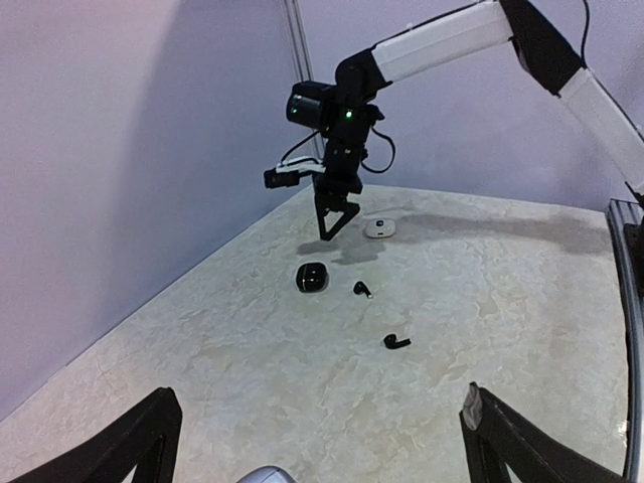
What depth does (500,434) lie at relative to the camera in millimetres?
72

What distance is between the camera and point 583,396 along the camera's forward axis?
9.82 inches

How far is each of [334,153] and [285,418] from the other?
357 millimetres

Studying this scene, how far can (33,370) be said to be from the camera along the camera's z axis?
395 millimetres

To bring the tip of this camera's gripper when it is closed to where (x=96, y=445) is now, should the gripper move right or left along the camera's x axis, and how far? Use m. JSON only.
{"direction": "left", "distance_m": 0.053}

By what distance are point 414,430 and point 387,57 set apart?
1.396 feet

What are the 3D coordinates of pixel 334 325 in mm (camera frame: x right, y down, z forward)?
(20, 115, 432)

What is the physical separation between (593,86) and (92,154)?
0.71 metres

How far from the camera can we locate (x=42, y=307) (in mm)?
412

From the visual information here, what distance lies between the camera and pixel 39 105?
0.37 metres

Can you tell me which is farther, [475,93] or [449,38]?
[475,93]

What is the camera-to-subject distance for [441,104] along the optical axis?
2.222 ft

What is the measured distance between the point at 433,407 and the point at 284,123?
0.70 meters

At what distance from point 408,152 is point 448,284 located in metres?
0.43

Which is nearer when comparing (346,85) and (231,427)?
(231,427)

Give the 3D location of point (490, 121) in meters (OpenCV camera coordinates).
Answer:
(0.359, -0.242, 0.631)

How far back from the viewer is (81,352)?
47.0cm

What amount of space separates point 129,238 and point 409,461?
533 millimetres

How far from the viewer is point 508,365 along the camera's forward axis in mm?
315

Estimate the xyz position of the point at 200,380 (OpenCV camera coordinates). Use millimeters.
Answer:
(-147, 180, 384)

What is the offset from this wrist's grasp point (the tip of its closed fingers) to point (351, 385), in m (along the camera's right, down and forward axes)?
(0.035, 0.108, 0.252)

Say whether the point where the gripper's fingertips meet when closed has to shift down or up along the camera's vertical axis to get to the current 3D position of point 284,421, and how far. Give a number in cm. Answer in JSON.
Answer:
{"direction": "down", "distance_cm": 13.9}

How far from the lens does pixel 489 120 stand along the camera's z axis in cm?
63.0

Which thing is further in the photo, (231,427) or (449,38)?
(449,38)

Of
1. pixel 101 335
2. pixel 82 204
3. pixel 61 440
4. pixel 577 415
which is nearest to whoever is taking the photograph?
pixel 577 415

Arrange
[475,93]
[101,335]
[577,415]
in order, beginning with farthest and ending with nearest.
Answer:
[475,93]
[101,335]
[577,415]

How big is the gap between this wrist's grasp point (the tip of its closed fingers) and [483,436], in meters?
0.05
